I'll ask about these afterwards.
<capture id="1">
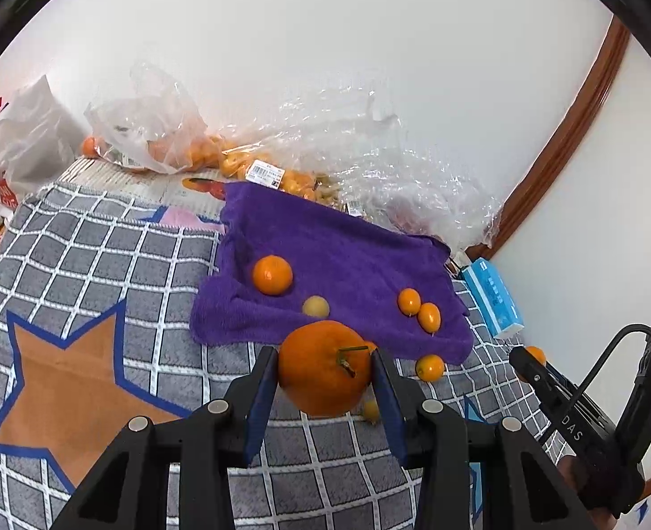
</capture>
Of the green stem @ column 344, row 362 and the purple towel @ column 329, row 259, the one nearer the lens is the green stem.
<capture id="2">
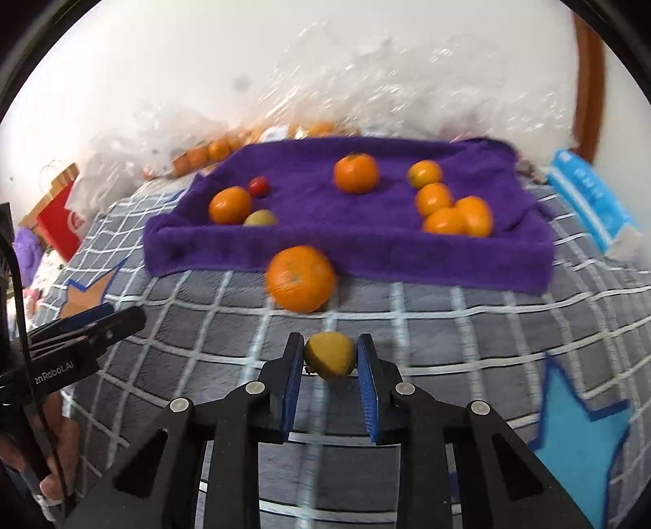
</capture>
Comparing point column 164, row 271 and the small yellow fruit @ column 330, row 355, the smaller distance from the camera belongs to the small yellow fruit @ column 330, row 355.
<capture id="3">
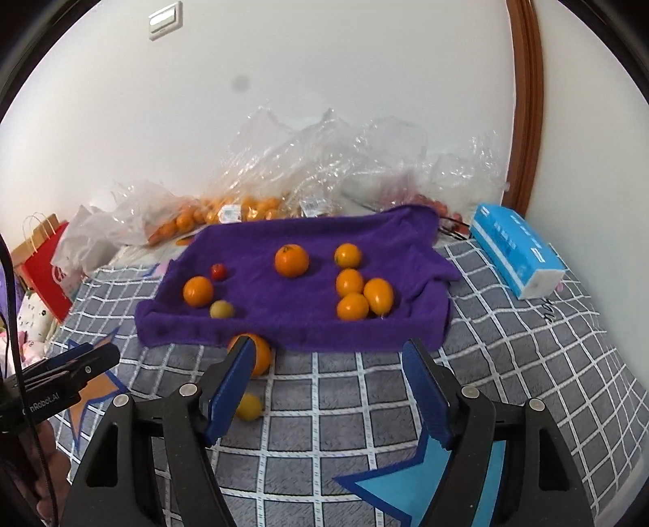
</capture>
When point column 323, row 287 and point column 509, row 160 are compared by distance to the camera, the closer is point column 323, row 287.
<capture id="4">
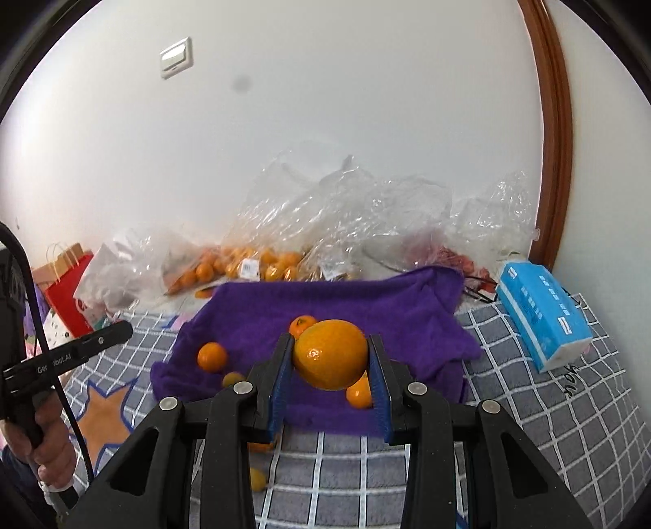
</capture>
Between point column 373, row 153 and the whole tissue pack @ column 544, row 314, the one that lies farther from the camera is point column 373, row 153.
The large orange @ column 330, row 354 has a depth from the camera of 99 mm.
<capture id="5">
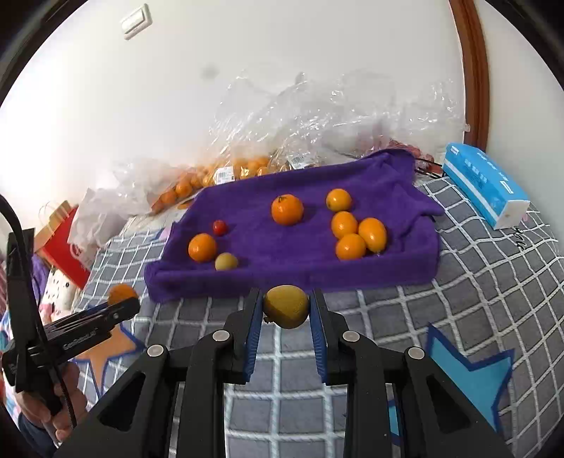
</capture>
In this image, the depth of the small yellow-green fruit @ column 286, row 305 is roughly 107 mm.
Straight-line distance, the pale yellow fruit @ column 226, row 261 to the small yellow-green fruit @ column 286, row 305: 157 mm.
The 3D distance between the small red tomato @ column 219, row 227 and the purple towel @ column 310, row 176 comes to 168 mm.
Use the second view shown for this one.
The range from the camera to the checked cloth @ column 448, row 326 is 140 mm.
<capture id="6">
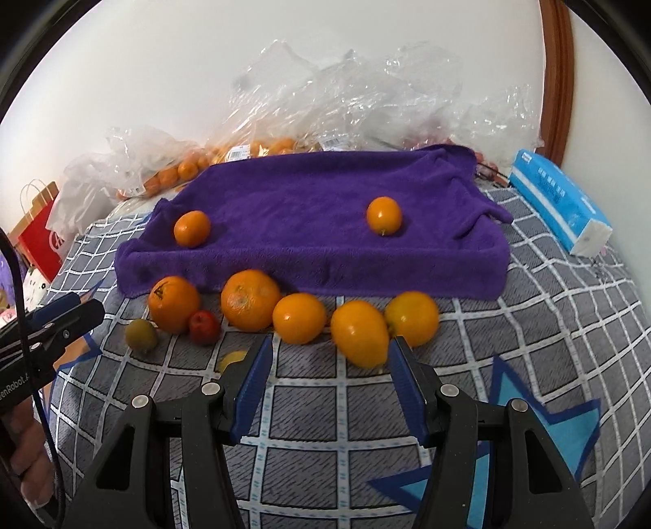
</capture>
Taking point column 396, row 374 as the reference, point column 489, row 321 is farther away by 56 mm.
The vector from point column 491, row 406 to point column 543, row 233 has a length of 242 mm.
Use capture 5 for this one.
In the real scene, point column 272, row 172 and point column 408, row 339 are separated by 344 mm, point to point.
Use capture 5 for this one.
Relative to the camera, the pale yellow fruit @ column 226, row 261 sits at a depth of 247 mm.
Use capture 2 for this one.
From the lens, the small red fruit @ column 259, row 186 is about 248 mm away.
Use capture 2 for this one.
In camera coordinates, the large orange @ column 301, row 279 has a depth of 141 mm.
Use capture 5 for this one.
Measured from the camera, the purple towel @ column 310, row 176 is 349 mm away.
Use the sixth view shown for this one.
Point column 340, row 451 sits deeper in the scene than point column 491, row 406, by 40 mm.
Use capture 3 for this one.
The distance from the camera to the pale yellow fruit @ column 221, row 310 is 254 mm.
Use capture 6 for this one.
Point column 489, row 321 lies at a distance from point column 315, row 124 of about 359 mm.
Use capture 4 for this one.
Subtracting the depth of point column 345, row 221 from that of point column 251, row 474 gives -225 mm.
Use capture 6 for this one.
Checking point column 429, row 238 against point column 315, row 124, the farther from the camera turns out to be point column 315, row 124.
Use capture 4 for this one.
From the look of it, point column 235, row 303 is 380 mm from the camera.
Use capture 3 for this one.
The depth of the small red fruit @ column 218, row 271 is 317 mm.
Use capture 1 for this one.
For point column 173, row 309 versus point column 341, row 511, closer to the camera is point column 341, row 511.
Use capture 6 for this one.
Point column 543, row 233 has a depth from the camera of 198 mm.
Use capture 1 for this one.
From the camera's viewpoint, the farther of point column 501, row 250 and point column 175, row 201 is point column 501, row 250.
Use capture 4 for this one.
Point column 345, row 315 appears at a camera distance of 353 mm.
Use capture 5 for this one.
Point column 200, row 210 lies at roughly 349 mm from the camera.
